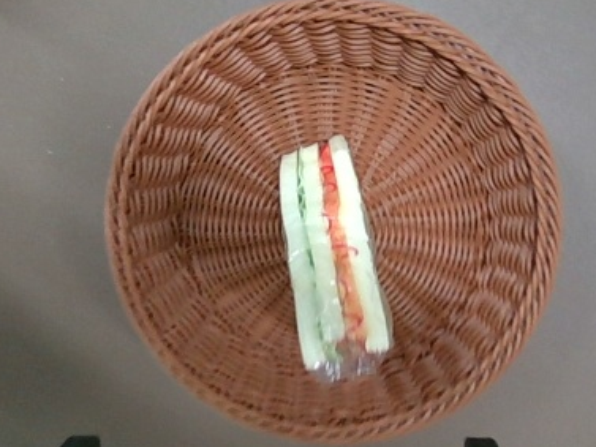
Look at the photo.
Question: Need to know how much deeper the basket located at [203, 147] is than point [290, 18]. Spell it out. Not visible? Then just say 'None'.
Answer: six centimetres

